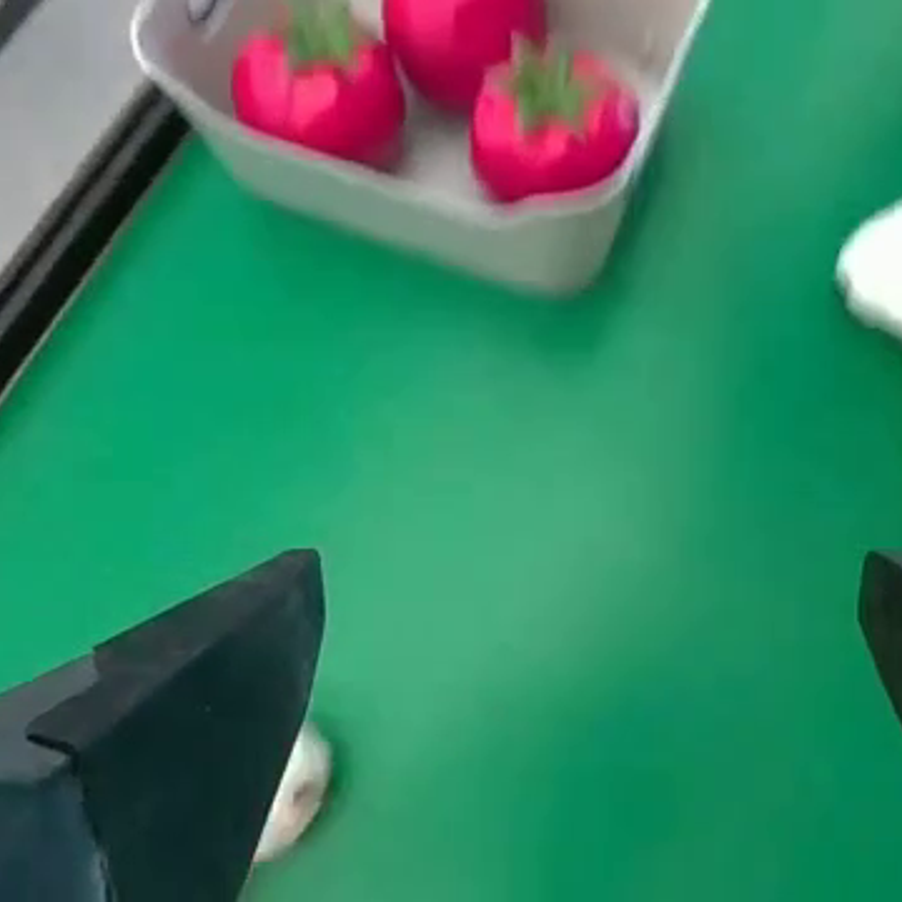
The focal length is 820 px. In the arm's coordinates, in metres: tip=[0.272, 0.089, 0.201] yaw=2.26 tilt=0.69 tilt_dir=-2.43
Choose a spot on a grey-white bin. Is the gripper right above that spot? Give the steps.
Grey-white bin: pixel (532, 241)
Going straight down, the gripper lands at: (560, 693)
Gap right in the image: about -0.010 m
Gap up in the image: about 0.160 m
Image right, in the arm's axes = (cos(yaw), sin(yaw)) = (cos(2.26), sin(2.26)) = (-0.636, 0.772)
Image up, in the arm's axes = (-sin(yaw), cos(yaw)) = (-0.772, -0.636)
Move = gap right * image right + gap up * image up = -0.010 * (-0.636, 0.772) + 0.160 * (-0.772, -0.636) = (-0.117, -0.109) m
Goal = tip + move = (0.272, 0.089) + (-0.117, -0.109) = (0.155, -0.020) m
Distance to move = sqrt((-0.117)^2 + (-0.109)^2) = 0.160 m
Lined up (within 0.02 m)? 0.160 >= 0.02, so no
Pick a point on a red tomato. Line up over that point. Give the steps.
Red tomato: pixel (444, 53)
Going straight down, the gripper lands at: (560, 693)
Gap right in the image: about -0.045 m
Gap up in the image: about 0.243 m
Image right, in the arm's axes = (cos(yaw), sin(yaw)) = (cos(2.26), sin(2.26)) = (-0.636, 0.772)
Image up, in the arm's axes = (-sin(yaw), cos(yaw)) = (-0.772, -0.636)
Move = gap right * image right + gap up * image up = -0.045 * (-0.636, 0.772) + 0.243 * (-0.772, -0.636) = (-0.159, -0.189) m
Goal = tip + move = (0.272, 0.089) + (-0.159, -0.189) = (0.113, -0.100) m
Distance to move = sqrt((-0.159)^2 + (-0.189)^2) = 0.247 m
Lined up to begin with (within 0.02 m)? 0.247 >= 0.02, so no
